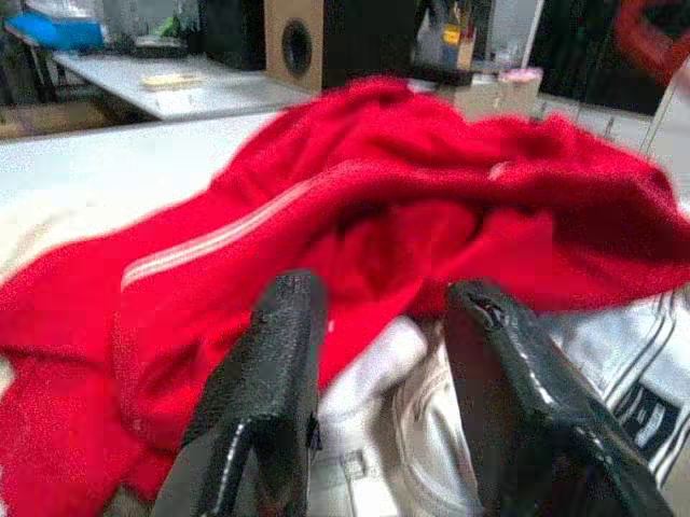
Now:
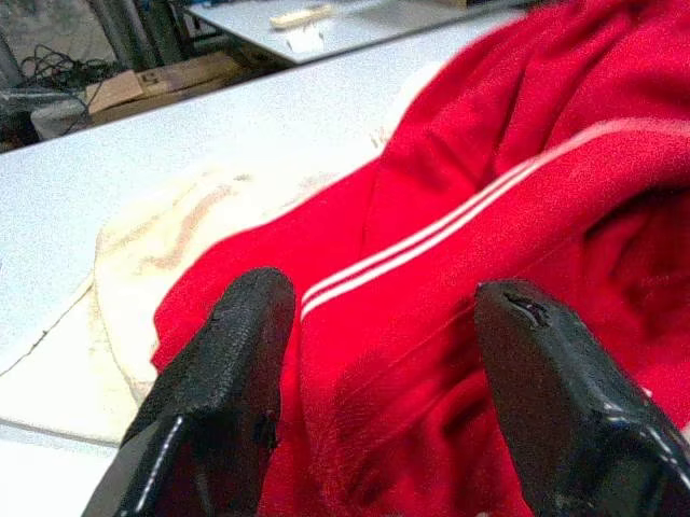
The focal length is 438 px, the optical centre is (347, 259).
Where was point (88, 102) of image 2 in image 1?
out of view
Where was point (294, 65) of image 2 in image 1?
[159, 120]
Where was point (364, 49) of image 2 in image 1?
[229, 115]
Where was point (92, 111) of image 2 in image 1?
out of view
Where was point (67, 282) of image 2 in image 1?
out of view
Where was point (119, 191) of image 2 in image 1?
out of view
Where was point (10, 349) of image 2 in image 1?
out of view
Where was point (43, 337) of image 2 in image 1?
out of view
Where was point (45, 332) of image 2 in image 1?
out of view
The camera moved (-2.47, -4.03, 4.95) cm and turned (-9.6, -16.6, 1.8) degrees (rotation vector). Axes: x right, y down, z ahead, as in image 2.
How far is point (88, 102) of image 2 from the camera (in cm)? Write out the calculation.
In image 1: out of view, so can't triangulate
Depth ≈ 110.0 cm
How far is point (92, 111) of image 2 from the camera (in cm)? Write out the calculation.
In image 1: out of view, so can't triangulate
Depth ≈ 106.1 cm
